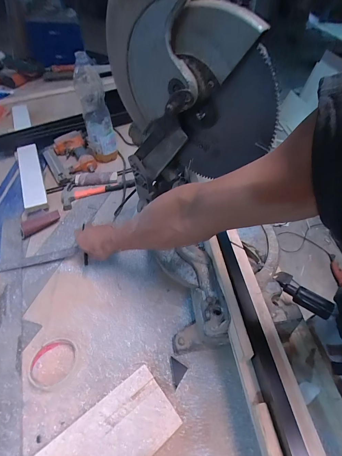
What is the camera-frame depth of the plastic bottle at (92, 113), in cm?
85.3
